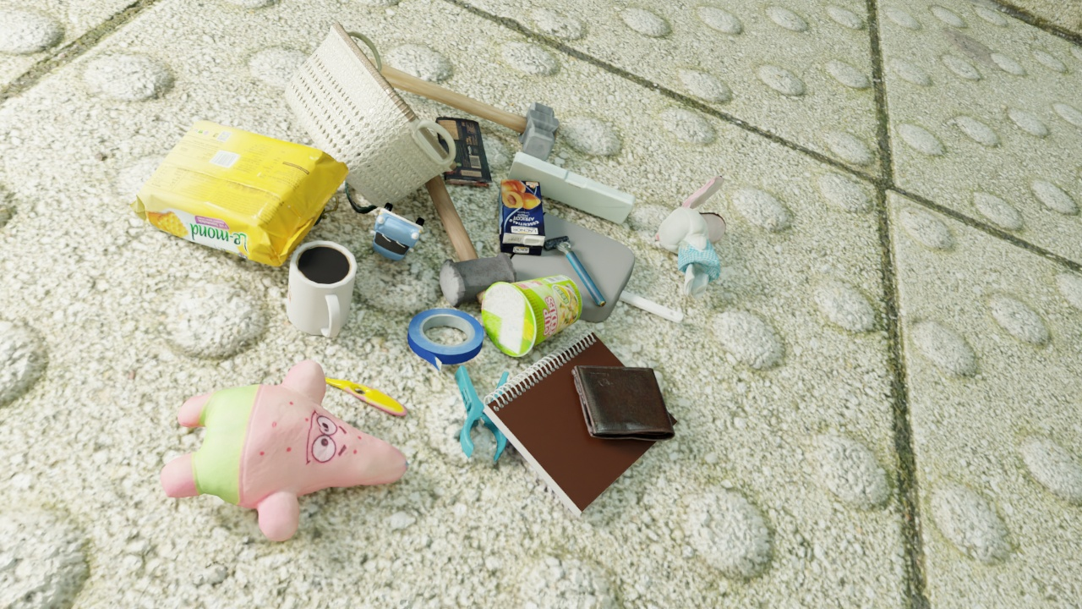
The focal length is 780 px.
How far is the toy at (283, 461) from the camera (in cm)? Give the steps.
Endpoints: (161, 483), (406, 464)
True span: about 25.1 cm
Apparent span = sqrt((406 - 161)^2 + (483 - 464)^2) = 246 px
Depth = focal length * true span / apparent span = 780 * 25.1 / 246 = 79.6 cm
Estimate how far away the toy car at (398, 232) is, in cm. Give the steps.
Endpoints: (401, 216), (383, 256)
True span: about 5.7 cm
Apparent span = sqrt((401 - 383)^2 + (256 - 216)^2) = 44 px
Depth = focal length * true span / apparent span = 780 * 5.7 / 44 = 101.0 cm
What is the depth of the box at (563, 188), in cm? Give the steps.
Endpoints: (511, 166), (630, 212)
True span: about 20.1 cm
Apparent span = sqrt((630 - 511)^2 + (212 - 166)^2) = 128 px
Depth = focal length * true span / apparent span = 780 * 20.1 / 128 = 122.5 cm
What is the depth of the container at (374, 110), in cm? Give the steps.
Endpoints: (303, 63), (425, 184)
True span: about 23.4 cm
Apparent span = sqrt((425 - 303)^2 + (184 - 63)^2) = 172 px
Depth = focal length * true span / apparent span = 780 * 23.4 / 172 = 106.1 cm
